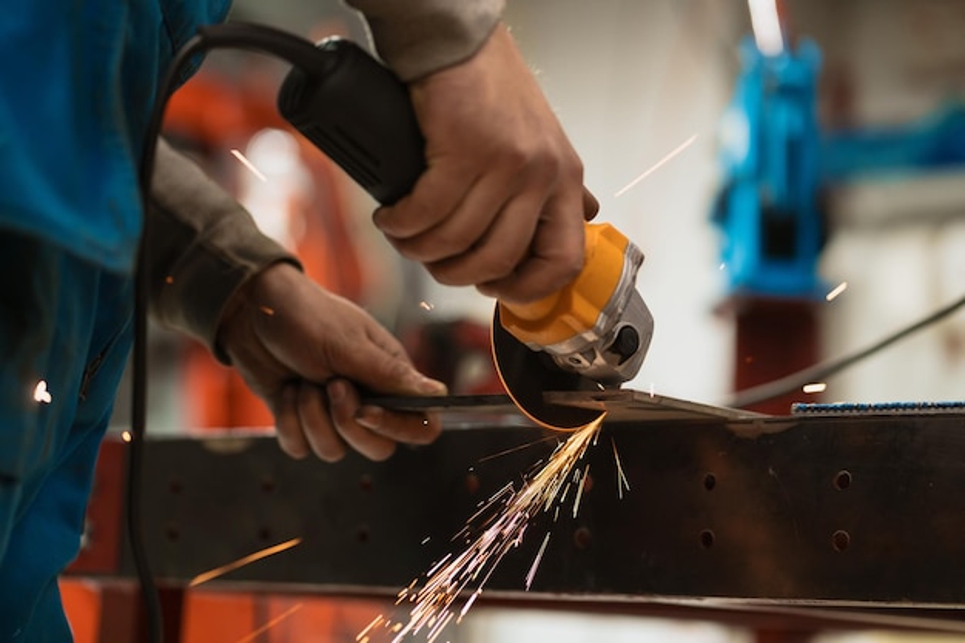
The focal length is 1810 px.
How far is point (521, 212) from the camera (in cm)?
108.6
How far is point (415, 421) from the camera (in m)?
1.415
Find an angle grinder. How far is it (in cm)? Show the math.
Position in the image: (521, 332)
Edge pixels: (302, 60), (623, 381)
Apparent span = sqrt((623 - 302)^2 + (381 - 60)^2) = 454 px
Real span ≈ 29.3 cm
Distance = focal length * real span / apparent span = 1810 * 29.3 / 454 = 116.8 cm
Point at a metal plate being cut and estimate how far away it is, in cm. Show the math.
Position in the image: (566, 404)
Edge pixels: (366, 401), (766, 417)
Apparent span = sqrt((766 - 366)^2 + (417 - 401)^2) = 400 px
Real span ≈ 28.1 cm
Distance = focal length * real span / apparent span = 1810 * 28.1 / 400 = 127.2 cm
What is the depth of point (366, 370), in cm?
142.1
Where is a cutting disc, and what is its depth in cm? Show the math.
Position in the image: (538, 381)
Edge pixels: (492, 336), (583, 426)
Apparent span = sqrt((583 - 492)^2 + (426 - 336)^2) = 128 px
Real span ≈ 8.8 cm
Distance = focal length * real span / apparent span = 1810 * 8.8 / 128 = 124.4 cm
